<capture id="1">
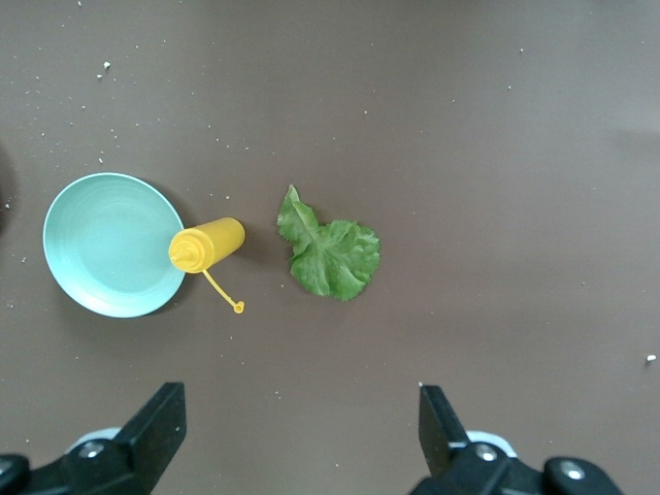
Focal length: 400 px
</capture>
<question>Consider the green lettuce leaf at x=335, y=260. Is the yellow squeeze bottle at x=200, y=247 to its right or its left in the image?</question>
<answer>left</answer>
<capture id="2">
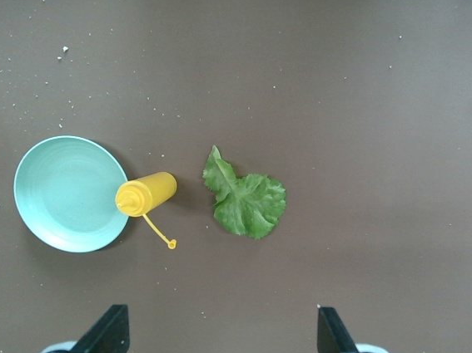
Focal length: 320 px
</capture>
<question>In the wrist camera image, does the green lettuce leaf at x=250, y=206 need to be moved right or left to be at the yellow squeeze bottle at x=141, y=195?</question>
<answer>left</answer>
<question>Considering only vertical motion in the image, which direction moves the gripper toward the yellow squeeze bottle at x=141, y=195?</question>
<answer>up</answer>
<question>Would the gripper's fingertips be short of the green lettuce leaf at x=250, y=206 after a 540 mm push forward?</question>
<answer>no</answer>
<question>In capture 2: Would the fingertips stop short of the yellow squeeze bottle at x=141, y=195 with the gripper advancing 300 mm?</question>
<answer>no</answer>
